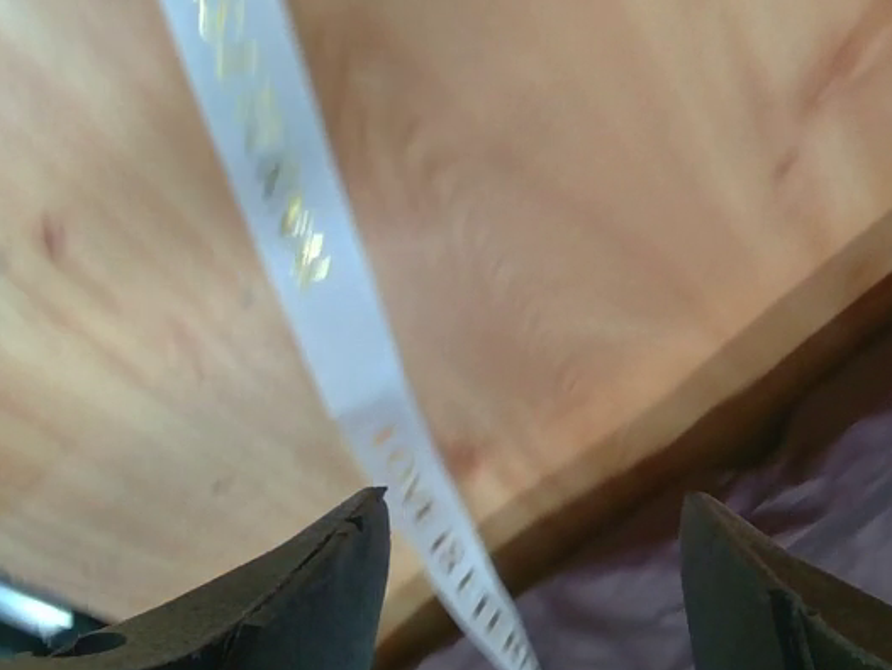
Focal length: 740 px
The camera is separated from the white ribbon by 16 centimetres.
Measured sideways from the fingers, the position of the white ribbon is 7 centimetres to the left.
